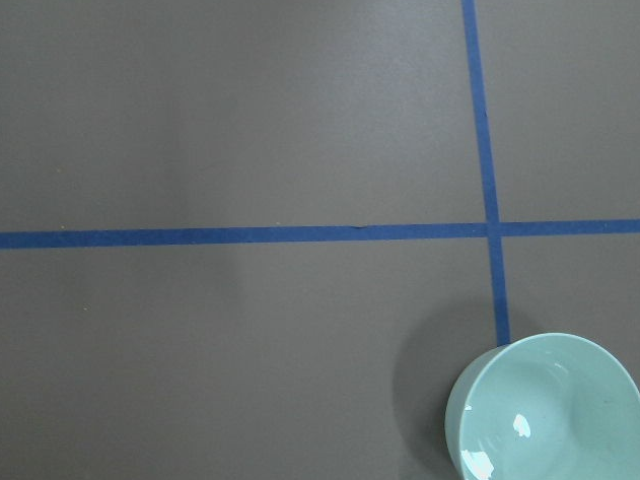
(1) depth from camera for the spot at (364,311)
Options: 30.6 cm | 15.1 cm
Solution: 30.6 cm
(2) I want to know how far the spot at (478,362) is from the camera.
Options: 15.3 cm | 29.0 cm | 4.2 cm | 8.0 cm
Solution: 29.0 cm
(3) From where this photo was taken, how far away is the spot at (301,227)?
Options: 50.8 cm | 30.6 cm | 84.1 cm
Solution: 30.6 cm
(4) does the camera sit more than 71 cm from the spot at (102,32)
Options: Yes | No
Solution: No
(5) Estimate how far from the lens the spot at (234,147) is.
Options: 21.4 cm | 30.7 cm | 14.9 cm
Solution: 30.7 cm
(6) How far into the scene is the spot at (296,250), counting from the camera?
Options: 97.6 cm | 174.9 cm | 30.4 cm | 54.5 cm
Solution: 30.4 cm
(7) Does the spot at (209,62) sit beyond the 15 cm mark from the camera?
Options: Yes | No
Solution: Yes
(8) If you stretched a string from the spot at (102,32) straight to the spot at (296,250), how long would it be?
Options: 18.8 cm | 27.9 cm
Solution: 18.8 cm
